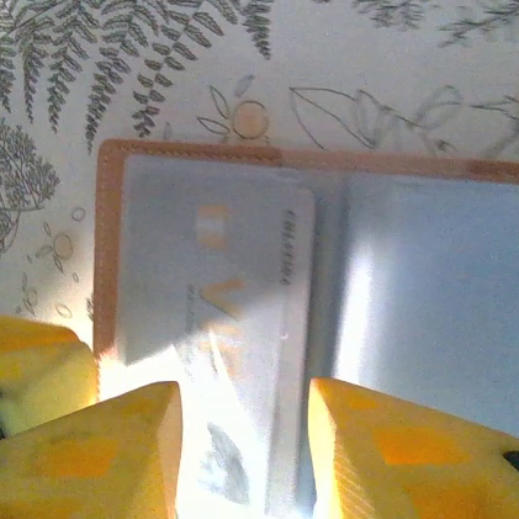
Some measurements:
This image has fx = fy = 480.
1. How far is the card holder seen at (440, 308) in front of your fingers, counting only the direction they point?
1.3cm
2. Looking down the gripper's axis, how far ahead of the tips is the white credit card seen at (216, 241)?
4.2cm
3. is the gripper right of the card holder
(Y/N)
N
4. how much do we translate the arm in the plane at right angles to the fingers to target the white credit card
Left by 0.7cm and up by 1.5cm
